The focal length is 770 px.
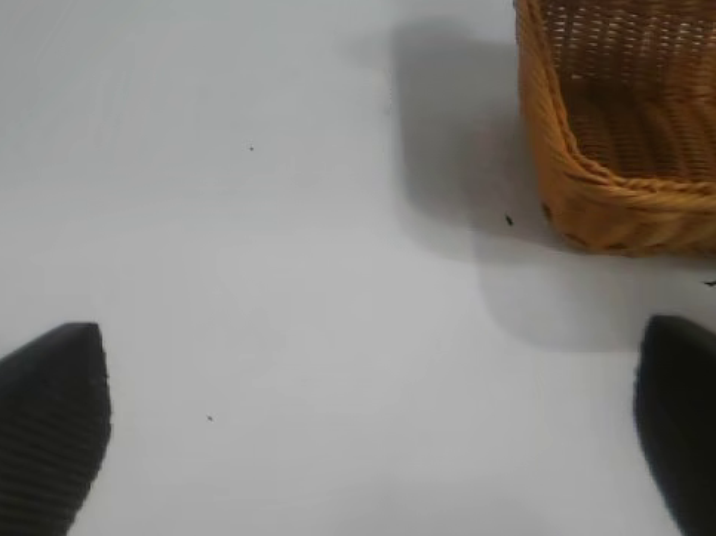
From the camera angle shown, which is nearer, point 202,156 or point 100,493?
point 100,493

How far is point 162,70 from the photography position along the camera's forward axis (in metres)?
0.508

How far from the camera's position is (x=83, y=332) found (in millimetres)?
116

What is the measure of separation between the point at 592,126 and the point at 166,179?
276 mm

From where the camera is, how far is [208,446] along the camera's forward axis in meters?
0.366

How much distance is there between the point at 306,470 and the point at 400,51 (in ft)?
1.018

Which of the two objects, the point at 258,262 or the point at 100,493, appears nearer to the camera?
the point at 100,493

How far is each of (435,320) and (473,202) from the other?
9.0 centimetres

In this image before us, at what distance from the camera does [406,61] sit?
1.754 feet

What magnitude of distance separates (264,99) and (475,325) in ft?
0.677

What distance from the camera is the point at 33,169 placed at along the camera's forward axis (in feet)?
1.477

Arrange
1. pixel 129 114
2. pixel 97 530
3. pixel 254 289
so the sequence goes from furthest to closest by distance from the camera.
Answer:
pixel 129 114
pixel 254 289
pixel 97 530

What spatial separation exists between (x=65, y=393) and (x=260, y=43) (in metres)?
0.456

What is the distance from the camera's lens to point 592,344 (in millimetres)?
414

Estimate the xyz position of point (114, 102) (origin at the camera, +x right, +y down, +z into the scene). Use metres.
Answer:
(-0.154, -0.105, 0.486)

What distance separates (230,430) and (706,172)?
0.335 meters

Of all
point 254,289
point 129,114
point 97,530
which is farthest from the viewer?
point 129,114

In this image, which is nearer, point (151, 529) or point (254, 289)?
point (151, 529)

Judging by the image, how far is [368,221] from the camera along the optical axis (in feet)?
1.469

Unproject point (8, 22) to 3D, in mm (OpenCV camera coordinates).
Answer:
(-238, -167, 521)

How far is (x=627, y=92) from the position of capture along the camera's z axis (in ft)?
1.718

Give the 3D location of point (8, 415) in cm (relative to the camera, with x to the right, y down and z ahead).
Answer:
(-4.2, 1.8, 9.6)

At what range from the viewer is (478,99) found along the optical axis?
517 millimetres
